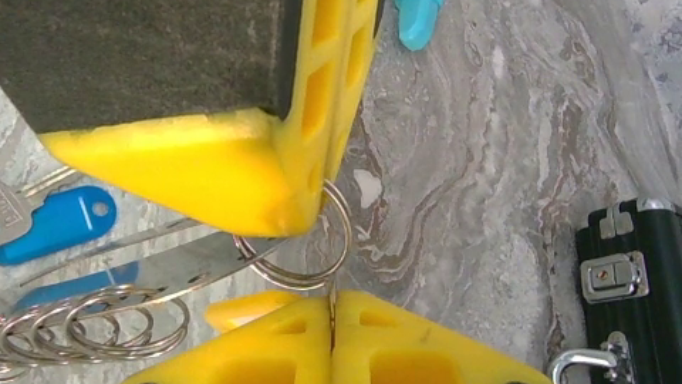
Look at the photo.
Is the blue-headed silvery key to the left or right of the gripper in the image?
left
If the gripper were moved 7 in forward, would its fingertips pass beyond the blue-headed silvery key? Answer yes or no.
yes
